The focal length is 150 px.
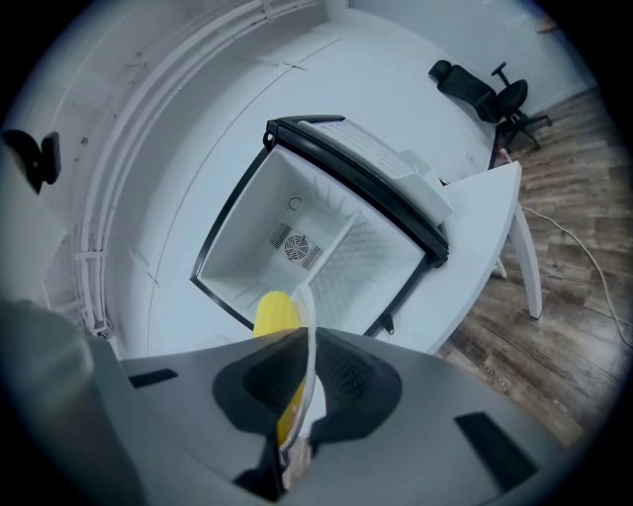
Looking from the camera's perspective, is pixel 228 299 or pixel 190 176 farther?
pixel 190 176

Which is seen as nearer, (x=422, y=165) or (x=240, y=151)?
(x=422, y=165)

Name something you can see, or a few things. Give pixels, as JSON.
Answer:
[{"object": "corn", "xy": [275, 313]}, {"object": "plate", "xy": [312, 348]}]

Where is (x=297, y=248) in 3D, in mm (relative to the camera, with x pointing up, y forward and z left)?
(19, 516, 54)

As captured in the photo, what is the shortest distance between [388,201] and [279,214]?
366 millimetres

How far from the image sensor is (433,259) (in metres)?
0.286

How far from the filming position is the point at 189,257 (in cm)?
106.7

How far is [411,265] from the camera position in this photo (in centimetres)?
30.9

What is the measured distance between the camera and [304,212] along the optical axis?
50.9 centimetres

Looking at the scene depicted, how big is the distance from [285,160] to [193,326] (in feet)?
5.324

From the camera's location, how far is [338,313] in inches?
19.20

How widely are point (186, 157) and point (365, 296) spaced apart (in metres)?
1.738

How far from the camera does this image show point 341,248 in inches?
20.23

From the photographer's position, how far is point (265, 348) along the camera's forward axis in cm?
6.9

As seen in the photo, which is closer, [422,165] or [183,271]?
[422,165]

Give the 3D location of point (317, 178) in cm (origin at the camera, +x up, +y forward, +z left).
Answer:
(17.2, 31.8, -1.2)

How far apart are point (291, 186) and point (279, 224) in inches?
5.48

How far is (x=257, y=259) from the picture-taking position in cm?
53.3
